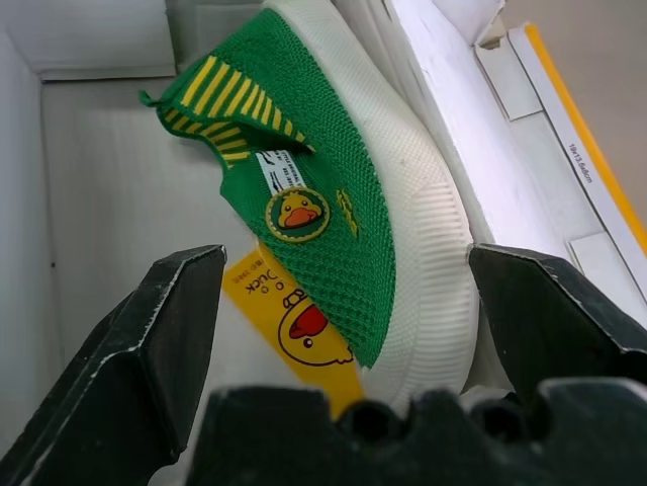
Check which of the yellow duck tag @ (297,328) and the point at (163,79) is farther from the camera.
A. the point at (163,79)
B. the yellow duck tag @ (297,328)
A
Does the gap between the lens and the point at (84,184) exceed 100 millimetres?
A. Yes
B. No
A
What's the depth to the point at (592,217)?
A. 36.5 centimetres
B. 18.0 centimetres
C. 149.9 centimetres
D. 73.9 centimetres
B
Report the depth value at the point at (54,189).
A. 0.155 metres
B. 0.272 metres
A
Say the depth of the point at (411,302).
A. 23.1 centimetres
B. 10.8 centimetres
B
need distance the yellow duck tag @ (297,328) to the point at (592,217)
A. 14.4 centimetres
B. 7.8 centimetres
A
